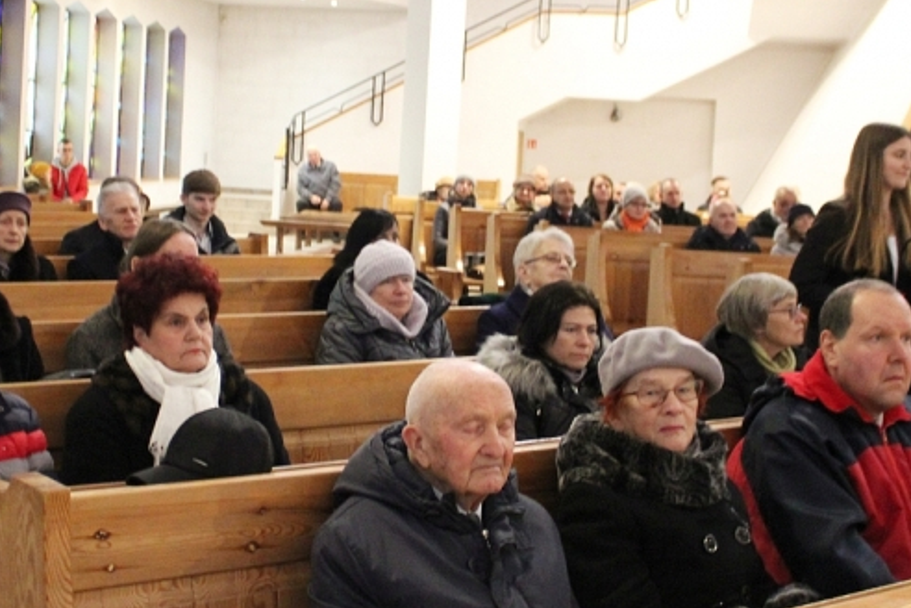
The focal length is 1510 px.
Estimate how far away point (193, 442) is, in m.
2.31
